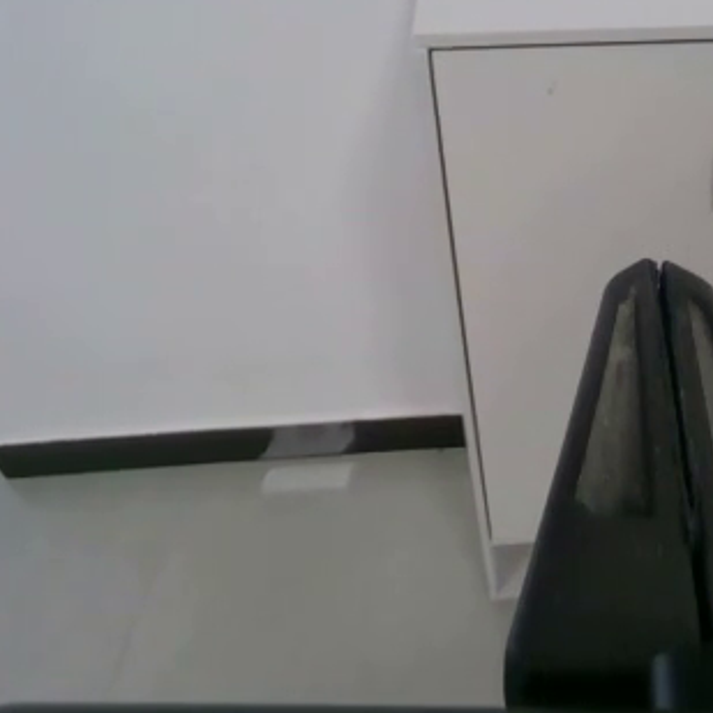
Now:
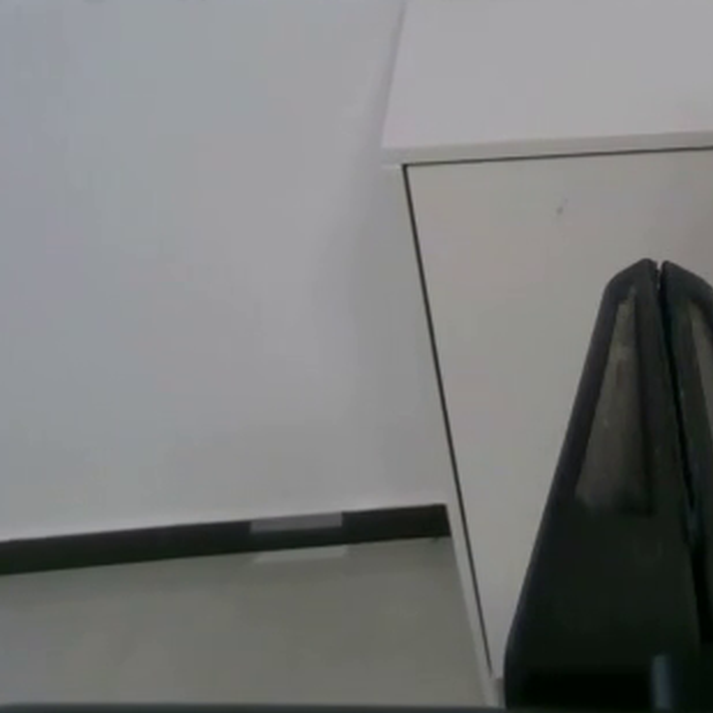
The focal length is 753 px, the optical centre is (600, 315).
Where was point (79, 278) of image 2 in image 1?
[139, 188]
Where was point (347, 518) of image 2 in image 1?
[368, 426]
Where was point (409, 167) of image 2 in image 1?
[434, 51]
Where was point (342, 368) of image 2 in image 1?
[363, 279]
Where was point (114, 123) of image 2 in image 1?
[177, 48]
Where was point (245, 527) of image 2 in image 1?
[271, 433]
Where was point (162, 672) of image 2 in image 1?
[199, 555]
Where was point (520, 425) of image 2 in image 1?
[518, 289]
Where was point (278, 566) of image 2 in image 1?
[300, 470]
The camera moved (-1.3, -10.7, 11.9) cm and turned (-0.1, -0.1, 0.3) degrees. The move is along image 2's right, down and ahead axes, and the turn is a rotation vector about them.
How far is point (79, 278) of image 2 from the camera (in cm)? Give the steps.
In image 1: (139, 188)
Lens distortion: too large to triangulate
Depth: about 72.8 cm
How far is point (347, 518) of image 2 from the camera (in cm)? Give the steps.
In image 1: (368, 426)
Lens distortion: small
Without the rotation = (368, 426) rotated by (0.1, 0.1, -0.3) degrees = (370, 426)
Disparity in y = 426 - 518 = -92 px
Pixels from centre = 426 - 315 = 111 px
Depth = (focal length * move down - pixels from centre * move ahead) / disparity = (753 * (-10.7) - 111 * 11.9) / (-92) = (-8057.1 - 1320.9) / (-92) = -9378 / (-92) = 101.9 cm
